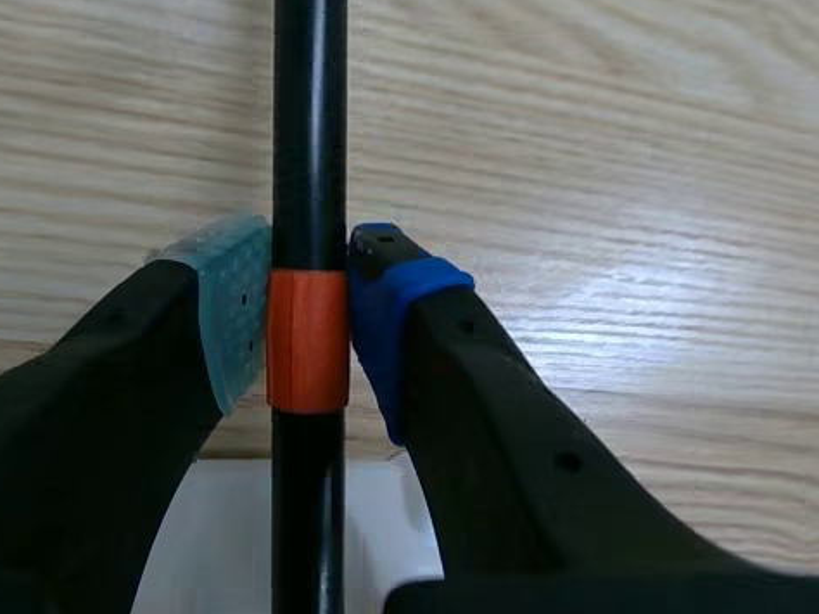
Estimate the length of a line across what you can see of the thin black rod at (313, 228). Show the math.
True size ≈ 1.2 cm
Opposite edges: (272, 228), (346, 228)
Size in the image = 346 - 272 = 74 px
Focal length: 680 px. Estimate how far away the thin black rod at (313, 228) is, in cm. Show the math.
Depth = focal length · true size / size in the image = 680 · 1.2 / 74 = 11.0 cm
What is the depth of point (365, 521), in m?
0.15
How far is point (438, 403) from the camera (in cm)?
8.4
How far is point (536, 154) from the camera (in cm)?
16.1
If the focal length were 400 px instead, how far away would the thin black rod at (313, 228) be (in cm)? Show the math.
Depth = focal length · true size / size in the image = 400 · 1.2 / 74 = 6.5 cm
